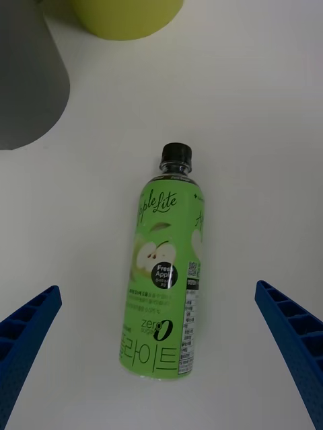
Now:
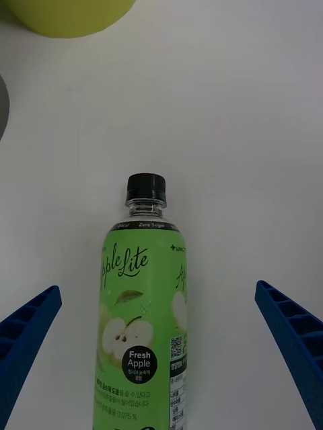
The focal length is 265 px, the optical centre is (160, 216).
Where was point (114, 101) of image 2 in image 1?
[153, 92]
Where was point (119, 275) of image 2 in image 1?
[153, 211]
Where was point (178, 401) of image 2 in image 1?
[191, 309]
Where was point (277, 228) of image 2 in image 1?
[279, 198]
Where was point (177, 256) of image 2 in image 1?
[198, 203]
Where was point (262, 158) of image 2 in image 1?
[271, 143]
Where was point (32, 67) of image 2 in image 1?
[90, 62]
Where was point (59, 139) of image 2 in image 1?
[107, 118]
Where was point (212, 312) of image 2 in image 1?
[221, 260]
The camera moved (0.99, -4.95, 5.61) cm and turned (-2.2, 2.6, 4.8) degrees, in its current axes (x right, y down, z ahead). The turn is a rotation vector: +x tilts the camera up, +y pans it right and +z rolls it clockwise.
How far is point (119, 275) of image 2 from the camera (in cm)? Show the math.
Same point in image 1: (153, 211)
Lens distortion: small
Corrected for the turn = (153, 211) rotated by (2.2, -2.6, -4.8) degrees = (140, 202)
Parallax in y = 202 - 275 = -73 px
Pixels from centre = 202 - 216 = -14 px
Depth = (focal length * move down - pixels from centre * move ahead) / parallax = (265 * (-4.95) - (-14) * 5.61) / (-73) = (-1311.75 - (-78.54)) / (-73) = -1233.21 / (-73) = 16.9 cm
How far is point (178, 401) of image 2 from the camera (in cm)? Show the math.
Same point in image 1: (191, 309)
Lens distortion: small
Corrected for the turn = (191, 309) rotated by (2.2, -2.6, -4.8) degrees = (186, 295)
Parallax in y = 295 - 401 = -106 px
Pixels from centre = 295 - 216 = 79 px
Depth = (focal length * move down - pixels from centre * move ahead) / parallax = (265 * (-4.95) - 79 * 5.61) / (-106) = (-1311.75 - 443.19) / (-106) = -1754.94 / (-106) = 16.6 cm
